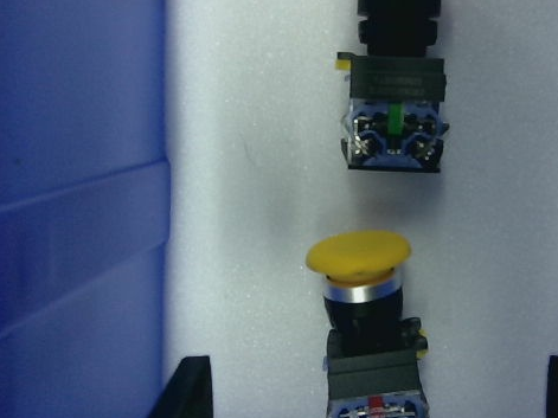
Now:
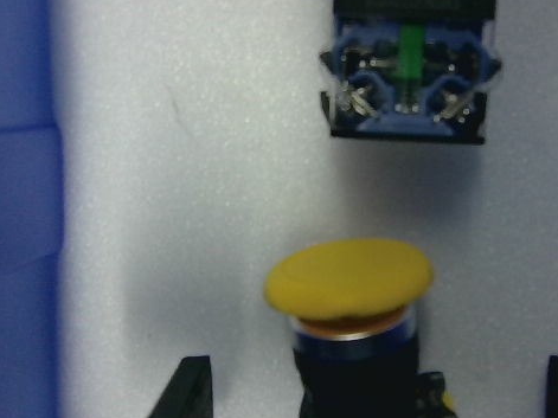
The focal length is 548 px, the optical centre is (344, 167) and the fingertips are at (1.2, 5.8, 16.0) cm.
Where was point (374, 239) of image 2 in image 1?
[374, 231]
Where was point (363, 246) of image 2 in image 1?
[366, 235]
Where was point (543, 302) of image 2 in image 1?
[486, 271]
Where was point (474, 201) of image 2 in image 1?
[439, 206]
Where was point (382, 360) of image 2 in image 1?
[380, 303]
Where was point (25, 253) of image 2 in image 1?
[144, 245]
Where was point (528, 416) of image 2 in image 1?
[478, 348]
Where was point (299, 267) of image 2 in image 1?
[326, 246]
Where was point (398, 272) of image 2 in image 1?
[388, 250]
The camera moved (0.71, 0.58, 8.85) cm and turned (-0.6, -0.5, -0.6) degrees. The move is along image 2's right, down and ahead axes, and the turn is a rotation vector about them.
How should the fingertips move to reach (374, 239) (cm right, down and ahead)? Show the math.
Same point in image 1: (374, 231)
Lens distortion: small, but the shift is too small to rely on once the turn is undone
Depth ≈ 16.2 cm
Right of the camera = (x - centre x) × depth / focal length = (374 - 344) × 16.2 / 548 = 0.9 cm
Down from the camera = (y - centre y) × depth / focal length = (239 - 167) × 16.2 / 548 = 2.1 cm
From the fingertips = (right, down, depth) - fingertips = (0.9, 2.1, 16.2) - (1.2, 5.8, 16.0) = (-0.3, -3.7, 0.2) cm
Would closing now pinch that exact spot? no
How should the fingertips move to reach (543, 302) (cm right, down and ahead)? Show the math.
Same point in image 1: (486, 271)
Lens distortion: small
Without the rotation = (486, 271) rotated by (0.6, 0.5, 0.6) degrees = (490, 267)
Shift in x = 490 - 543 = -53 px
Pixels from centre = 490 - 344 = 146 px
Depth = (focal length × move right - pixels from centre × move ahead) / shift = (548 × 0.71 - 146 × 8.85) / (-53) = (389.08 - 1292.1) / (-53) = -903.02 / (-53) = 17.0 cm
Right of the camera = (x - centre x) × depth / focal length = (543 - 344) × 17.0 / 548 = 6.2 cm
Down from the camera = (y - centre y) × depth / focal length = (302 - 167) × 17.0 / 548 = 4.2 cm
From the fingertips = (right, down, depth) - fingertips = (6.2, 4.2, 17.0) - (1.2, 5.8, 16.0) = (5.0, -1.6, 1.0) cm
Would closing now pinch that exact spot? no
